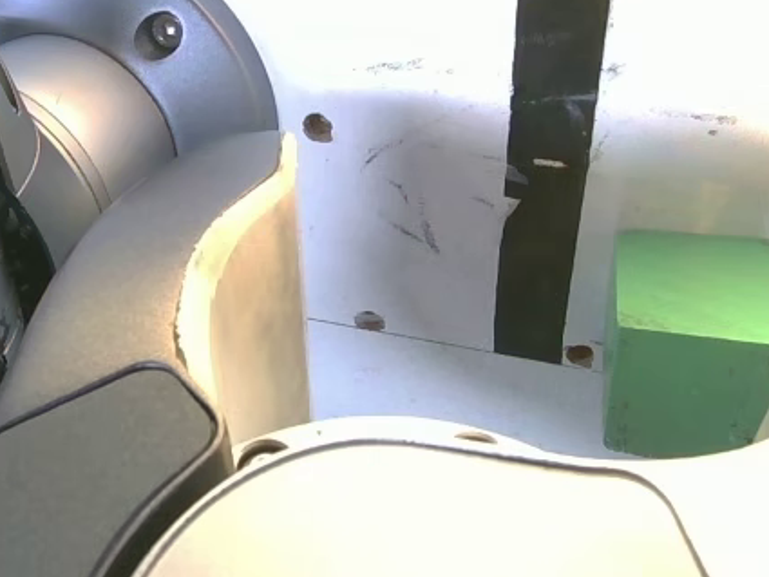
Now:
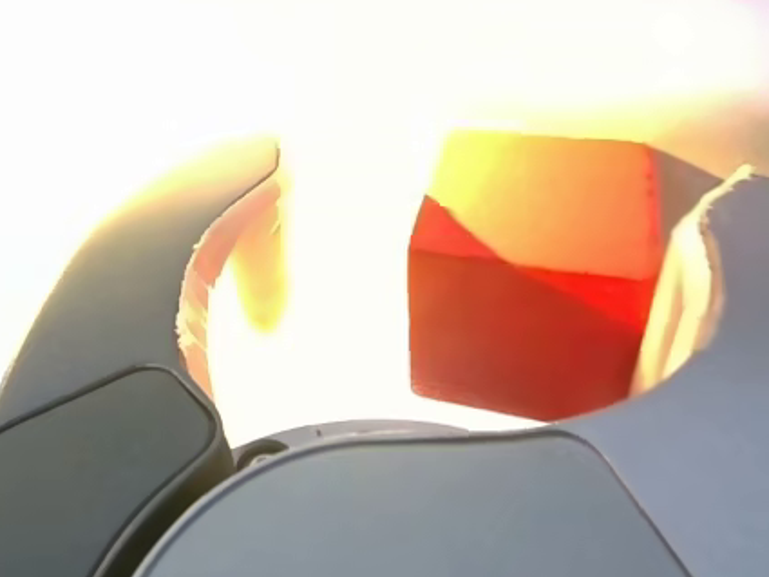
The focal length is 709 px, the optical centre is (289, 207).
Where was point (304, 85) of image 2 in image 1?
out of view
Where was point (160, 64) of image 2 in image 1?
out of view
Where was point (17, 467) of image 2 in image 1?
on the gripper
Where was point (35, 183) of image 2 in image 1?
out of view
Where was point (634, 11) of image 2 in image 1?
out of view
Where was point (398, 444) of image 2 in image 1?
on the gripper
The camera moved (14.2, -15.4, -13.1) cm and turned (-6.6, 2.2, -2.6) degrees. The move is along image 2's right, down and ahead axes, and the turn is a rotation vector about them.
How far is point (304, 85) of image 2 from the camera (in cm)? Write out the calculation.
In image 1: out of view, so can't triangulate
Depth ≈ 15.5 cm
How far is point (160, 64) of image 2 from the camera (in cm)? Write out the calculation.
In image 1: out of view, so can't triangulate
Depth ≈ 16.6 cm
